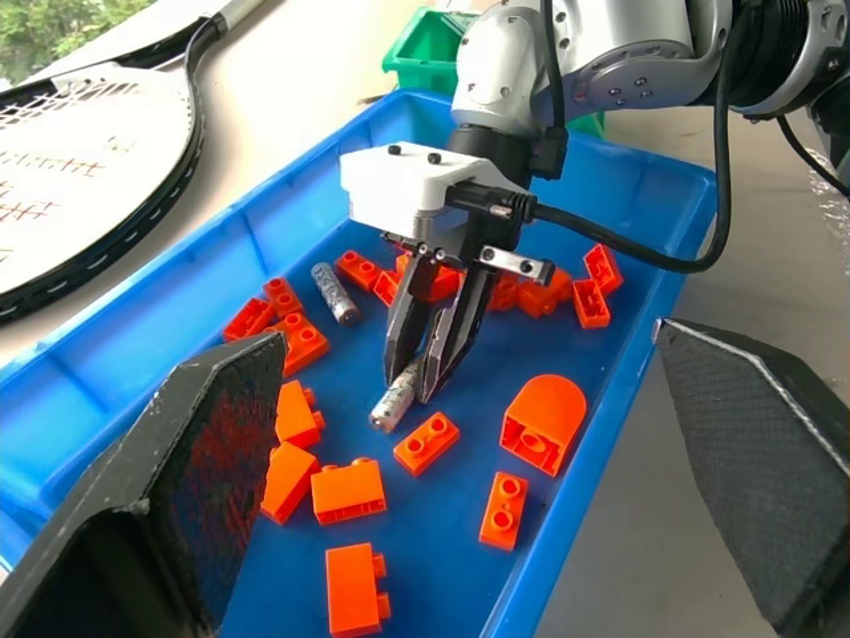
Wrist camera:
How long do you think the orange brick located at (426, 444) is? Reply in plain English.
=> It's 2.9 centimeters long.
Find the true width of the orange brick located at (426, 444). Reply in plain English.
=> Best guess: 1.6 centimeters.
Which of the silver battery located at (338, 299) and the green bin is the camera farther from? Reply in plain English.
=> My answer is the green bin.
